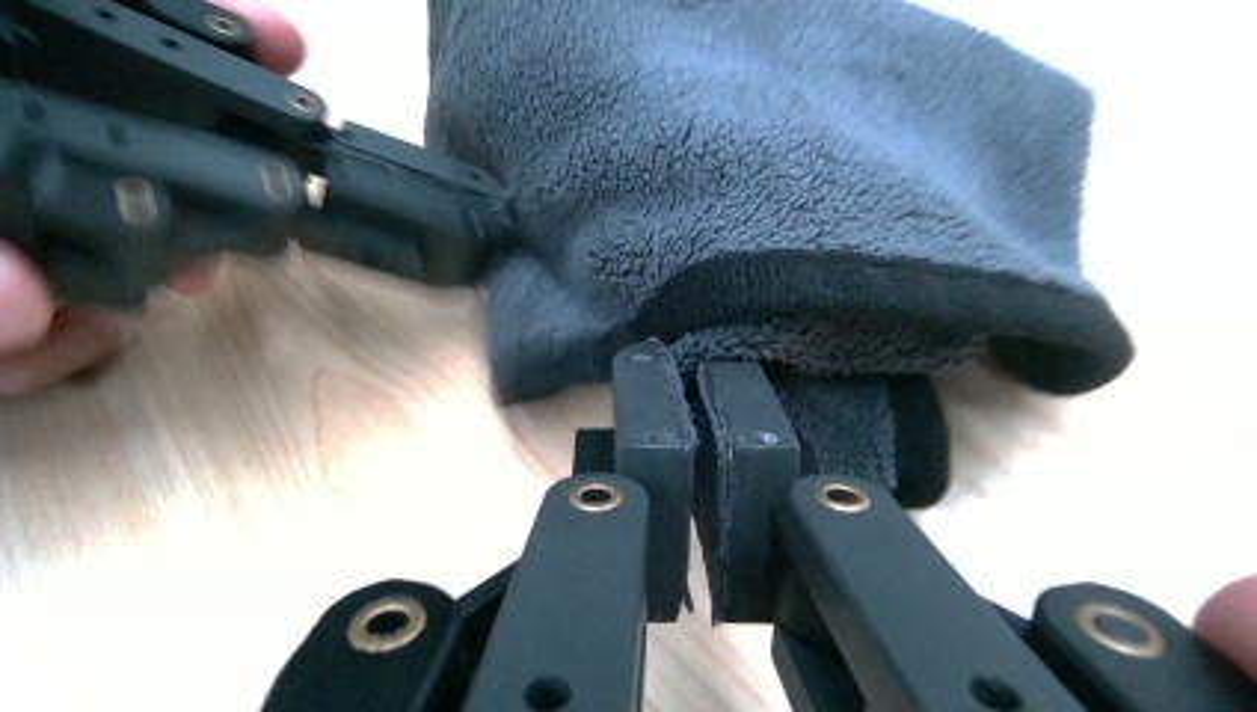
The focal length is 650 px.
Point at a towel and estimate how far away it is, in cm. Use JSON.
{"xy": [793, 170], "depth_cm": 10.8}
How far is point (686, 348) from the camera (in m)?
0.10
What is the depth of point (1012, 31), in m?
0.20
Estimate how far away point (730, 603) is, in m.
0.08
